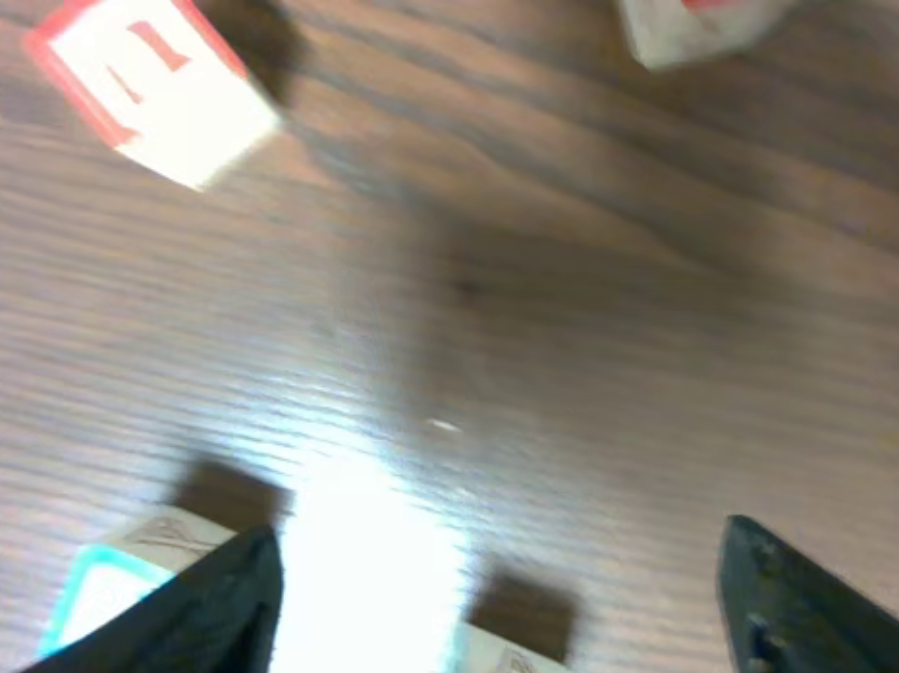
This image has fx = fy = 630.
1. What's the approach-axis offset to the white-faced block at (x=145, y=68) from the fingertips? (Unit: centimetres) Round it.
7
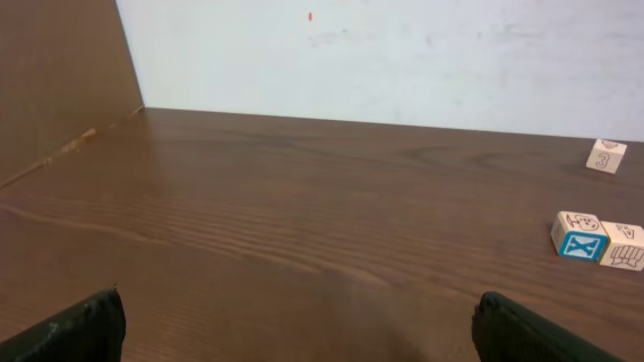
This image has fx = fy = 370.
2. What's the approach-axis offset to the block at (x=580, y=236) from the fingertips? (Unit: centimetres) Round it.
19
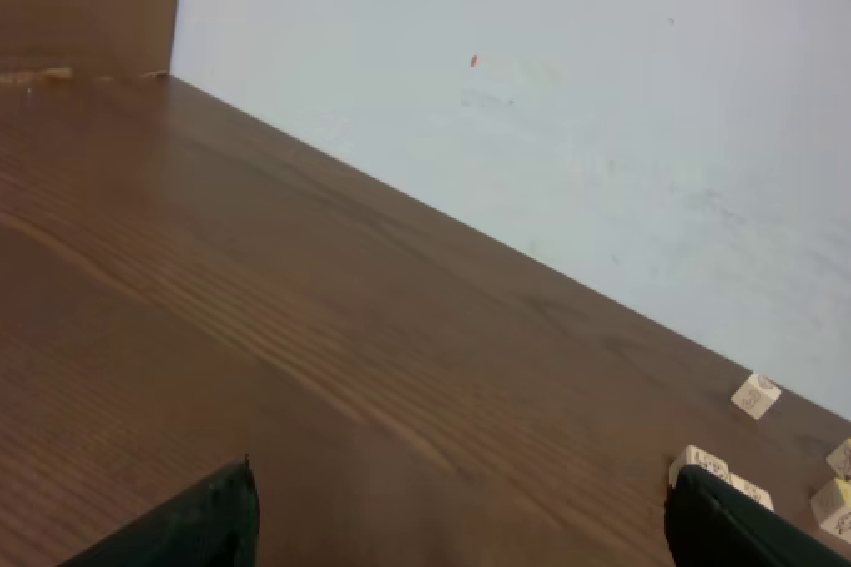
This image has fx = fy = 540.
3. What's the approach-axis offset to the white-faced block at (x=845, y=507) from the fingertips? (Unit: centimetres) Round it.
23
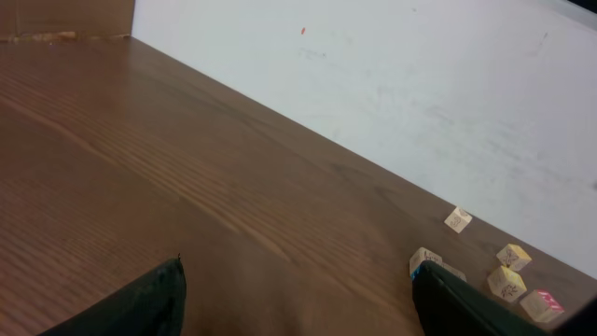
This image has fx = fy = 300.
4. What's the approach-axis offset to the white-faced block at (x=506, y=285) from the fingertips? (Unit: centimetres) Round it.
23
